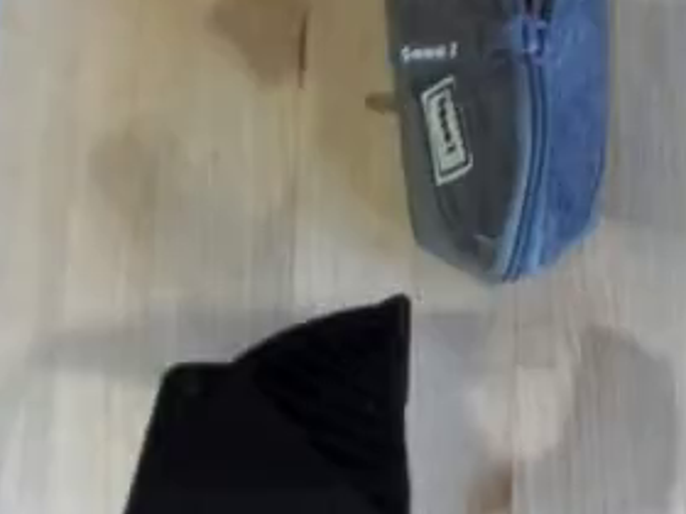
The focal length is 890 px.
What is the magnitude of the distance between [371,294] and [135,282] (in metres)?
0.10

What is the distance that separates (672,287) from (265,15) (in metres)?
0.21

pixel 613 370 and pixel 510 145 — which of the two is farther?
pixel 613 370

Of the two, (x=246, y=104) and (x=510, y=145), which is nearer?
(x=510, y=145)

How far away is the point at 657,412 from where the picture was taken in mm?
361

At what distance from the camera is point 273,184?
0.37m

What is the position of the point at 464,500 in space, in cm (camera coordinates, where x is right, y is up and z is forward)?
(4.9, -9.9, 35.5)

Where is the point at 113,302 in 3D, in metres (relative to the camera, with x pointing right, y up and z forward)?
(-0.091, -0.018, 0.366)

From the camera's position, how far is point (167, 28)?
382 millimetres

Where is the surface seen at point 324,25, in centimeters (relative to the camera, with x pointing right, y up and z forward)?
(-0.7, 9.8, 38.3)

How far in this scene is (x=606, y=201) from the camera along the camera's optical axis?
0.37 meters

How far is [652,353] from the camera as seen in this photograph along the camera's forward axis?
1.196ft

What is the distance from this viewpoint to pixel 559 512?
355 millimetres

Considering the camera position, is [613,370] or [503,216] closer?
[503,216]

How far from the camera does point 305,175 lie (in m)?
0.37

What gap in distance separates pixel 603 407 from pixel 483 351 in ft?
0.18

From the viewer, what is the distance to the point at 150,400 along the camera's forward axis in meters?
0.36

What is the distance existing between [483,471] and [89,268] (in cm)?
17.9

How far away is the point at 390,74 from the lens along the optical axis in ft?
1.24

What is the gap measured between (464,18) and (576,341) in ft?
0.47

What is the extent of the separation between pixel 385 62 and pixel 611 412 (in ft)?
0.57
